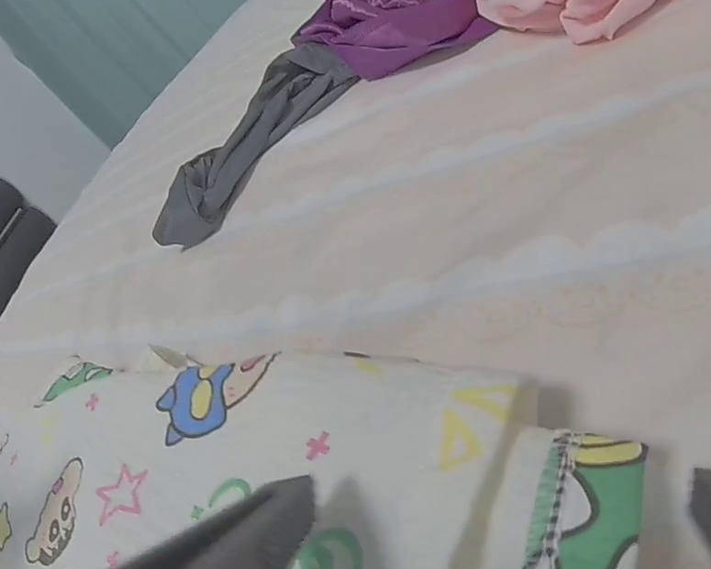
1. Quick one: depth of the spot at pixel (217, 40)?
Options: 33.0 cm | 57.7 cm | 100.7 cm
100.7 cm
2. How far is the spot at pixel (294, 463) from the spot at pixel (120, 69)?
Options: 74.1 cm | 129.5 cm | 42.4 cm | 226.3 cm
226.3 cm
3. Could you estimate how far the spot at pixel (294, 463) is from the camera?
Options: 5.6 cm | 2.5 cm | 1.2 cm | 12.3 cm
12.3 cm
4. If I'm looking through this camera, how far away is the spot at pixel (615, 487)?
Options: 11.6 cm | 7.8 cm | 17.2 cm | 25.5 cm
7.8 cm
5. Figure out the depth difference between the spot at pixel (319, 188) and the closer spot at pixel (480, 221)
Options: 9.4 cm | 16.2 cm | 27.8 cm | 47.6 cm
9.4 cm
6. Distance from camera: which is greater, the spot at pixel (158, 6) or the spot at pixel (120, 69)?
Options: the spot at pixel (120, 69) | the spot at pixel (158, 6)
the spot at pixel (120, 69)
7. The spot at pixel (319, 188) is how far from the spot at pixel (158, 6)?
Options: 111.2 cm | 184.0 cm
184.0 cm
